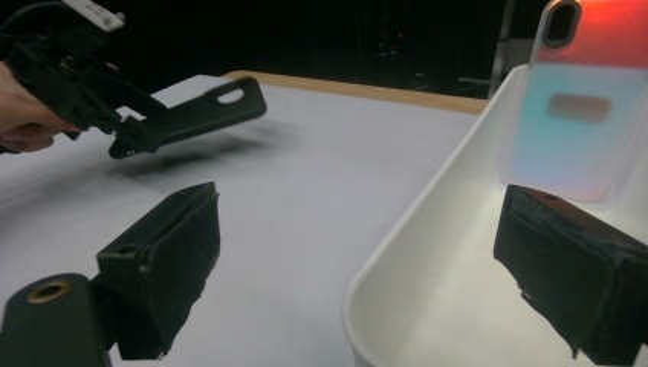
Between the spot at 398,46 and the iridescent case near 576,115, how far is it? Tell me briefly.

Best guess: 1882 mm.

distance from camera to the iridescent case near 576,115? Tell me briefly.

Depth: 253 mm.

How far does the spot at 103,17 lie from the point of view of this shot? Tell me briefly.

That's 287 mm.

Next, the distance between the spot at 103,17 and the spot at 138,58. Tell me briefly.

Estimated: 1026 mm.

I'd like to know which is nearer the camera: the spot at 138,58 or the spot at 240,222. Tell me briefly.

Looks like the spot at 240,222.

